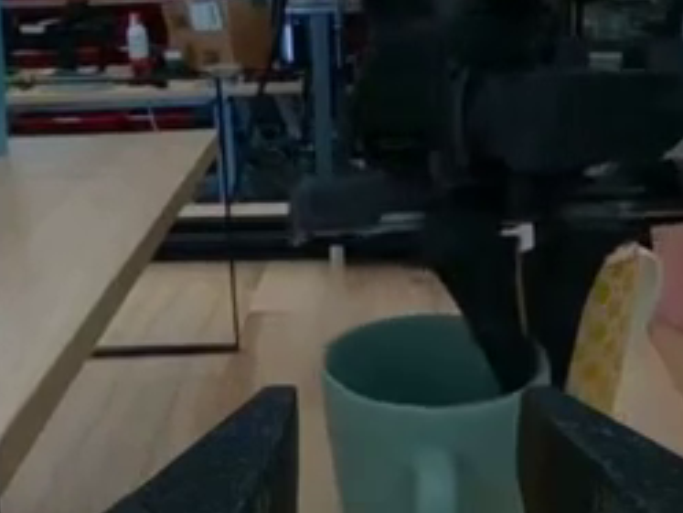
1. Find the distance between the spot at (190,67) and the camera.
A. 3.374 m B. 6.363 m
A. 3.374 m
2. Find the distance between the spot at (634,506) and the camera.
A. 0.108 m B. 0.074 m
B. 0.074 m
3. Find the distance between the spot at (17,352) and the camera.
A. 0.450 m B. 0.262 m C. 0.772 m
B. 0.262 m
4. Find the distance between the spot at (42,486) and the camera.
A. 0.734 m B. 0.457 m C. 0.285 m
B. 0.457 m
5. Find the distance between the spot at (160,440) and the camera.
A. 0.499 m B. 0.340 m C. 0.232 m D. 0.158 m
A. 0.499 m
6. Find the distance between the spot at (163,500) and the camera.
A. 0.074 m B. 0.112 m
A. 0.074 m
